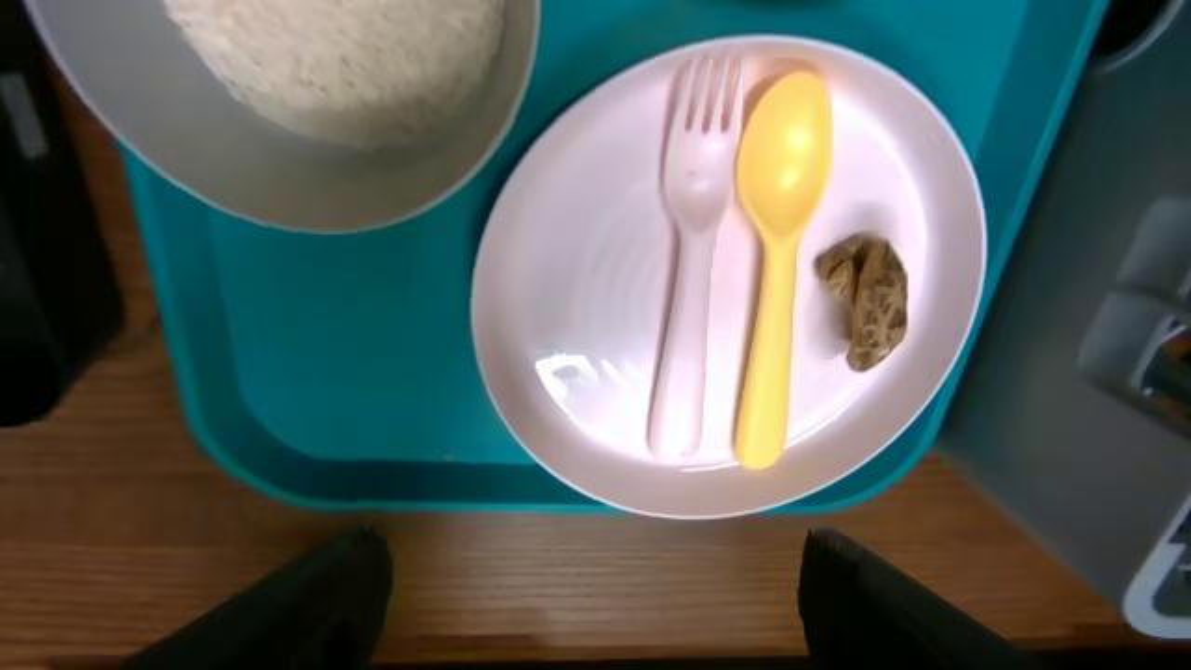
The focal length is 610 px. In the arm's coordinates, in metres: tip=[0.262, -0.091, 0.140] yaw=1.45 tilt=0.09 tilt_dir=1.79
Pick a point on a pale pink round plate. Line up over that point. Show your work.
Pale pink round plate: at (596, 317)
Spot straight below the gripper: (564, 270)
Error right in the image ≈ 0.011 m
Error up in the image ≈ -0.020 m
Image right, in the arm's axes = (cos(yaw), sin(yaw)) = (cos(1.45), sin(1.45)) = (0.121, 0.993)
Image up, in the arm's axes = (-sin(yaw), cos(yaw)) = (-0.993, 0.121)
Move = error right × image right + error up × image up = 0.011 × (0.121, 0.993) + (-0.020) × (-0.993, 0.121) = (0.021, 0.009) m
New position = tip + move = (0.262, -0.091) + (0.021, 0.009) = (0.283, -0.082) m
Distance to move = √(0.021² + 0.009²) = 0.023 m
Lined up to begin with (within 0.02 m)? 0.023 ≥ 0.02, so no
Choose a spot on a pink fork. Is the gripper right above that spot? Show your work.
Pink fork: at (689, 261)
Spot straight below the gripper: (564, 270)
Error right in the image ≈ 0.046 m
Error up in the image ≈ 0.003 m
Image right, in the arm's axes = (cos(yaw), sin(yaw)) = (cos(1.45), sin(1.45)) = (0.121, 0.993)
Image up, in the arm's axes = (-sin(yaw), cos(yaw)) = (-0.993, 0.121)
Move = error right × image right + error up × image up = 0.046 × (0.121, 0.993) + 0.003 × (-0.993, 0.121) = (0.003, 0.046) m
New position = tip + move = (0.262, -0.091) + (0.003, 0.046) = (0.265, -0.045) m
Distance to move = √(0.003² + 0.046²) = 0.046 m
Lined up (within 0.02 m)? 0.046 ≥ 0.02, so no
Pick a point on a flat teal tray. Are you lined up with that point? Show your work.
Flat teal tray: at (317, 373)
Spot straight below the gripper: (564, 270)
Error right in the image ≈ -0.099 m
Error up in the image ≈ -0.043 m
Image right, in the arm's axes = (cos(yaw), sin(yaw)) = (cos(1.45), sin(1.45)) = (0.121, 0.993)
Image up, in the arm's axes = (-sin(yaw), cos(yaw)) = (-0.993, 0.121)
Move = error right × image right + error up × image up = -0.099 × (0.121, 0.993) + (-0.043) × (-0.993, 0.121) = (0.031, -0.104) m
New position = tip + move = (0.262, -0.091) + (0.031, -0.104) = (0.293, -0.195) m
Distance to move = √(0.031² + (-0.104)²) = 0.109 m
Lined up (within 0.02 m)? 0.109 ≥ 0.02, so no
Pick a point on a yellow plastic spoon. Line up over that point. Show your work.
Yellow plastic spoon: at (780, 242)
Spot straight below the gripper: (564, 270)
Error right in the image ≈ 0.078 m
Error up in the image ≈ 0.011 m
Image right, in the arm's axes = (cos(yaw), sin(yaw)) = (cos(1.45), sin(1.45)) = (0.121, 0.993)
Image up, in the arm's axes = (-sin(yaw), cos(yaw)) = (-0.993, 0.121)
Move = error right × image right + error up × image up = 0.078 × (0.121, 0.993) + 0.011 × (-0.993, 0.121) = (-0.001, 0.079) m
New position = tip + move = (0.262, -0.091) + (-0.001, 0.079) = (0.261, -0.012) m
Distance to move = √((-0.001)² + 0.079²) = 0.079 m
Lined up to begin with (within 0.02 m)? 0.079 ≥ 0.02, so no
